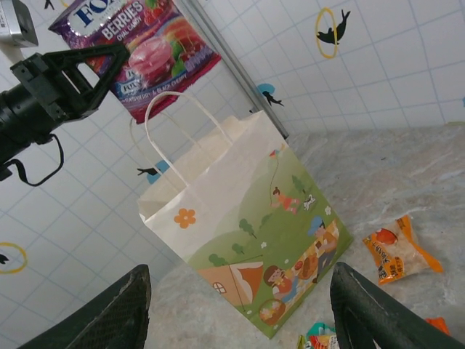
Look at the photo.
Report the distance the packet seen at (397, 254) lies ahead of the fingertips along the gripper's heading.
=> 22.7 cm more.
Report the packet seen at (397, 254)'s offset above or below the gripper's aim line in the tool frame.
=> Shift 19.0 cm down.
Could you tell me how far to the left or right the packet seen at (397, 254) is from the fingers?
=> Around 21.4 cm to the right.
